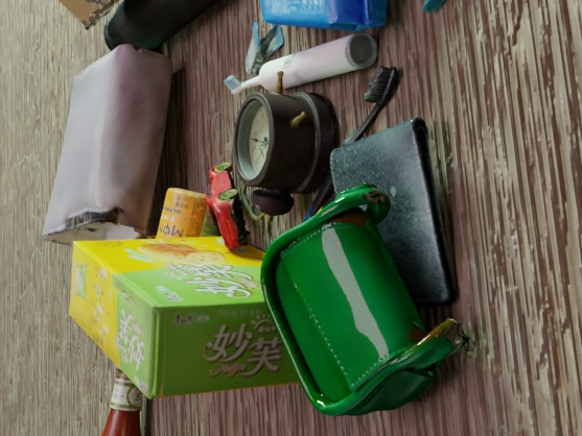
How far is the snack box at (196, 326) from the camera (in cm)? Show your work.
Opposite edges: (71, 316), (272, 318)
True size ≈ 16.0 cm
Apparent size = √((272 − 71)² + (318 − 316)²) = 201 px
Focal length ≈ 960 px
Depth = focal length × true size ÷ apparent size = 960 × 16.0 ÷ 201 = 76.4 cm
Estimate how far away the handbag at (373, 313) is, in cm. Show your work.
Opposite edges: (304, 220), (407, 402)
True size ≈ 13.6 cm
Apparent size = √((407 − 304)² + (402 − 220)²) = 209 px
Depth = focal length × true size ÷ apparent size = 960 × 13.6 ÷ 209 = 62.5 cm
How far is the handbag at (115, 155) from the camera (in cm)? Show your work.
Opposite edges: (132, 46), (92, 239)
True size ≈ 21.3 cm
Apparent size = √((132 − 92)² + (239 − 46)²) = 197 px
Depth = focal length × true size ÷ apparent size = 960 × 21.3 ÷ 197 = 103.8 cm
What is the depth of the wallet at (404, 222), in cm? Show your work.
Opposite edges: (392, 126), (424, 306)
True size ≈ 12.3 cm
Apparent size = √((424 − 392)² + (306 − 126)²) = 183 px
Depth = focal length × true size ÷ apparent size = 960 × 12.3 ÷ 183 = 64.5 cm
